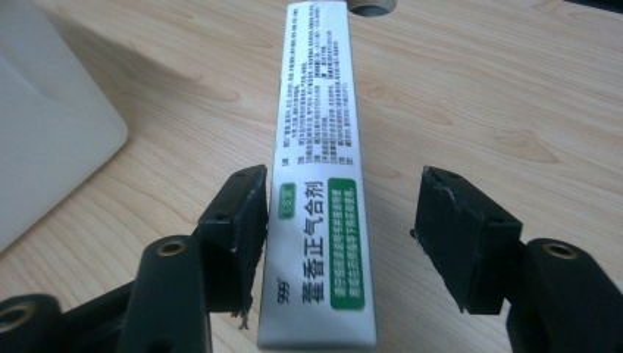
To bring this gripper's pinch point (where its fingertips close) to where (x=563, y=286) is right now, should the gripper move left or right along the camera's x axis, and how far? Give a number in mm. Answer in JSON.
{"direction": "right", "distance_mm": 36}

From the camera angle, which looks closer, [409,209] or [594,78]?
[409,209]

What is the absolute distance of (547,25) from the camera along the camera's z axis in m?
0.274

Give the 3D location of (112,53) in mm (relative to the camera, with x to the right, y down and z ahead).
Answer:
(-179, -110, 285)

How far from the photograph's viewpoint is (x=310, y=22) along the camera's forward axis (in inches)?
5.31

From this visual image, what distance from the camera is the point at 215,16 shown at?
307 mm

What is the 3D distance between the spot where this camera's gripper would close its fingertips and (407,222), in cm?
8.8

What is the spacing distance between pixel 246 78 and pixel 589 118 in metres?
0.250

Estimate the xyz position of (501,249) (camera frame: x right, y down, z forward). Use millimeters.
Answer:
(42, 16, 70)

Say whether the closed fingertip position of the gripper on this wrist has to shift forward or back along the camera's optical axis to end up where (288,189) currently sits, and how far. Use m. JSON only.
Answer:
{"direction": "back", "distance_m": 0.020}

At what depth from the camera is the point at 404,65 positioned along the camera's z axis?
0.839 ft

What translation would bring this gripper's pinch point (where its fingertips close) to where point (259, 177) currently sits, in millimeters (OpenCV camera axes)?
(-23, -6, -23)

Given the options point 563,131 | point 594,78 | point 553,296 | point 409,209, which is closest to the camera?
point 553,296

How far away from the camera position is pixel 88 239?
190 mm

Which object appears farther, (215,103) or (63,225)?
(215,103)

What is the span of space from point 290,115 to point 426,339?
0.410 ft

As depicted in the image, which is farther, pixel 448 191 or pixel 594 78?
pixel 594 78

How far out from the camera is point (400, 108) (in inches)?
9.10

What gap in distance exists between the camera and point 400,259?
173 millimetres

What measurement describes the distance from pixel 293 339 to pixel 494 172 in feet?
0.582

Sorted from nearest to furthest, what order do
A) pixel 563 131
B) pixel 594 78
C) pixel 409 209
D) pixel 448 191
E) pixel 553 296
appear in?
pixel 553 296 → pixel 448 191 → pixel 409 209 → pixel 563 131 → pixel 594 78

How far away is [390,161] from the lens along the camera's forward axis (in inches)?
8.17

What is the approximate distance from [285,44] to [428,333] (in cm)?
14.7

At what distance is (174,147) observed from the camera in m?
0.223

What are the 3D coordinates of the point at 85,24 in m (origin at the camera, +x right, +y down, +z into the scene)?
(-0.223, -0.150, 0.313)

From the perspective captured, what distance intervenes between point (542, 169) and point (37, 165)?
29.9 centimetres

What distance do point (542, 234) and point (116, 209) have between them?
252mm
